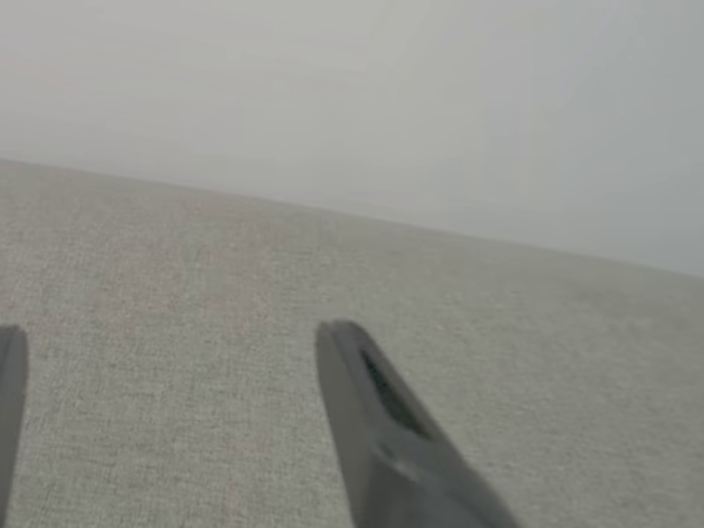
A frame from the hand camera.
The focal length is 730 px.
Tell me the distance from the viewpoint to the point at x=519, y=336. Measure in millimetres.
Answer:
410
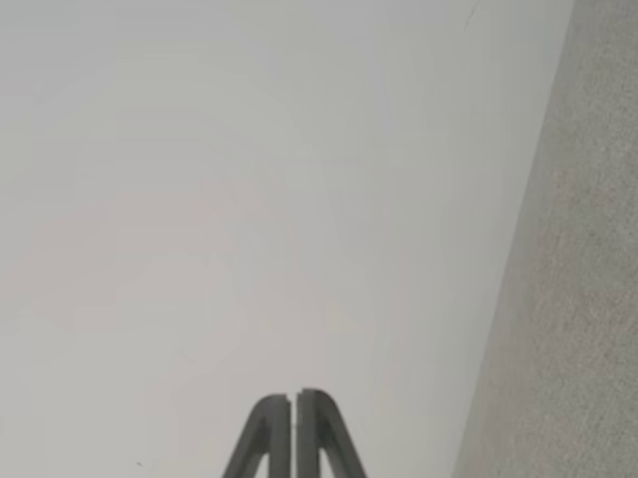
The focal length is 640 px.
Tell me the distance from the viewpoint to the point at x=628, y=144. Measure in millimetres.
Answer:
280
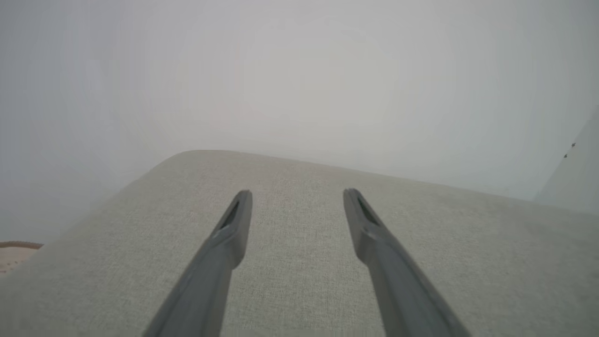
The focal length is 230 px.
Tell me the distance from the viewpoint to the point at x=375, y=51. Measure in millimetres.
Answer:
556
